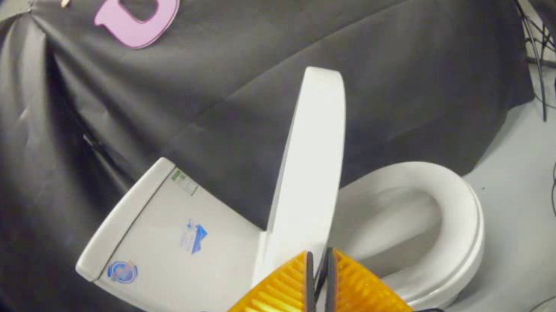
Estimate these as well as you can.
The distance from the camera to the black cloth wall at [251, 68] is 65cm.
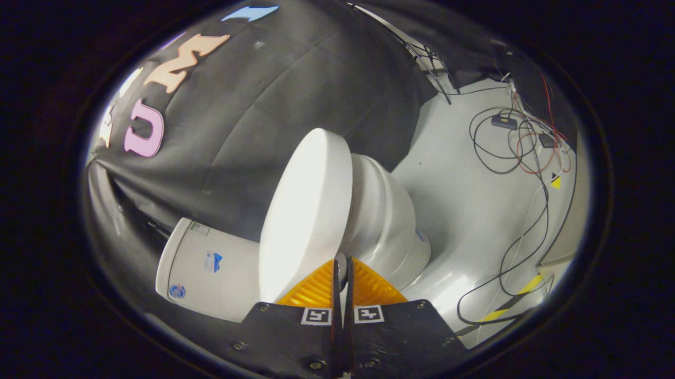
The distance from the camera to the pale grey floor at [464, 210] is 44cm.
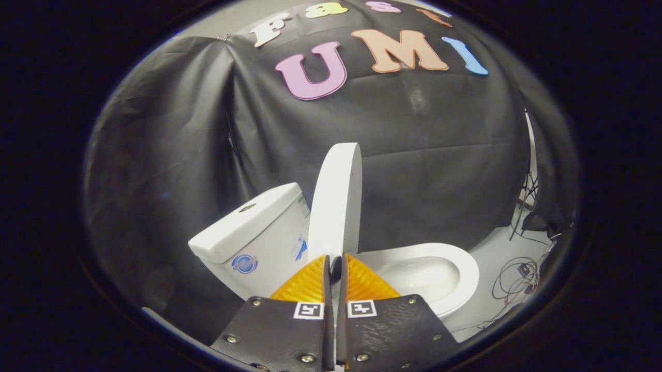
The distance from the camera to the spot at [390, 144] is 63cm.
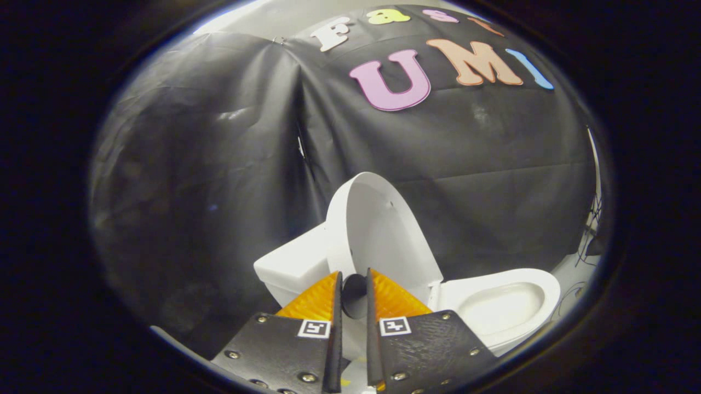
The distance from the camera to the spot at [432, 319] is 6cm.
